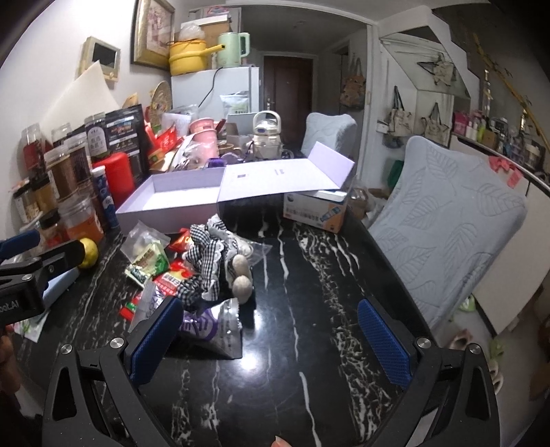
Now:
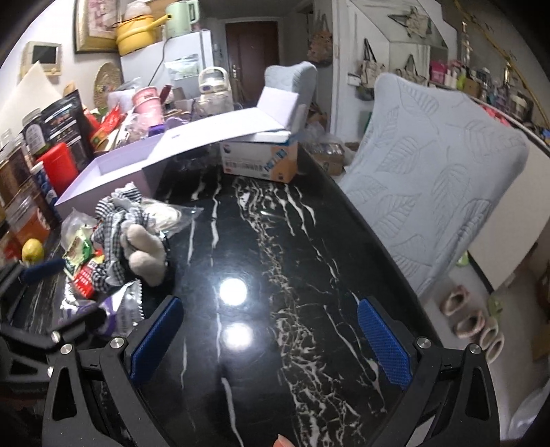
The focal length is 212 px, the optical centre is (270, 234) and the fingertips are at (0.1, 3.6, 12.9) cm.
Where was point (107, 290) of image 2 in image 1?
[191, 302]
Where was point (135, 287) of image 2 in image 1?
[232, 303]
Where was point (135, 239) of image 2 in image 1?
[239, 267]
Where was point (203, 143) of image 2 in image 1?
[275, 192]
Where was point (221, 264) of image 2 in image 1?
[293, 292]
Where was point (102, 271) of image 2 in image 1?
[191, 286]
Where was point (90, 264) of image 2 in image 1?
[165, 277]
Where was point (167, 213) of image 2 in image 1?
[242, 245]
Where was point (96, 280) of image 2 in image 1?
[184, 293]
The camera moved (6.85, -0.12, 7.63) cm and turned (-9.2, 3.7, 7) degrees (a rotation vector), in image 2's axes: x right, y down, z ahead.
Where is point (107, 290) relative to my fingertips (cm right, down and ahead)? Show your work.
Match in image 1: (191, 302)
Lens distortion: too large to triangulate
Estimated depth ≈ 17.3 cm
Right of the camera ≈ -17.8 cm
Down from the camera ≈ 6.1 cm
Offset = (right, down, depth) - fingertips = (-17.8, 6.1, 17.3) - (0.1, 3.6, 12.9) = (-17.9, 2.5, 4.4) cm
Would the fingertips close on that exact spot? no
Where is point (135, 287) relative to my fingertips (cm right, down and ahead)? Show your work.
Match in image 1: (232, 303)
Lens distortion: too large to triangulate
Estimated depth ≈ 15.3 cm
Right of the camera ≈ -11.8 cm
Down from the camera ≈ 4.6 cm
Offset = (right, down, depth) - fingertips = (-11.8, 4.6, 15.3) - (0.1, 3.6, 12.9) = (-11.9, 1.0, 2.4) cm
Would the fingertips close on that exact spot? no
